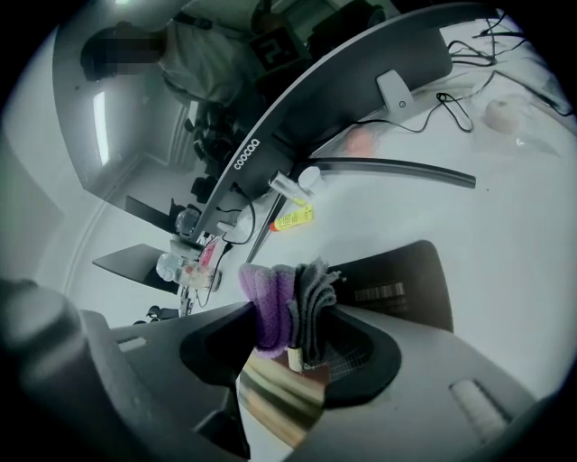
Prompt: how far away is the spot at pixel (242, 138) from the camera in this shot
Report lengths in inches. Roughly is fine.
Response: Around 5 inches

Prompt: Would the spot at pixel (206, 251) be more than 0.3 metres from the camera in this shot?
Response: Yes

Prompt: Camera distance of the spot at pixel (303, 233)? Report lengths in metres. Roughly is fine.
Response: Around 0.18 metres

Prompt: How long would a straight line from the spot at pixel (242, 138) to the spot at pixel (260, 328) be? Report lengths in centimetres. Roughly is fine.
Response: Around 17 centimetres

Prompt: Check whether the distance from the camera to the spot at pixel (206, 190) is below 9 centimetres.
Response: No

